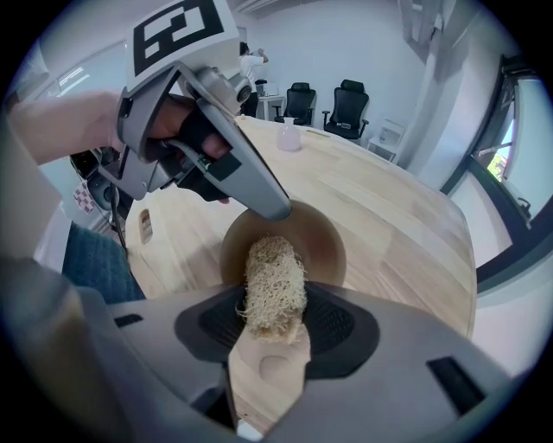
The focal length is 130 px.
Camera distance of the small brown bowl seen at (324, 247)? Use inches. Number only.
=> 4.8
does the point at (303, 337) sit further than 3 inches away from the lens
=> yes
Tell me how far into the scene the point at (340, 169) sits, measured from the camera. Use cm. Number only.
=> 31.0
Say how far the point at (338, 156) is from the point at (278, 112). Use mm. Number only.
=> 2286
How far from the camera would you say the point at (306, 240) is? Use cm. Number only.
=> 12.5
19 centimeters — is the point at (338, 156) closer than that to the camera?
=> no
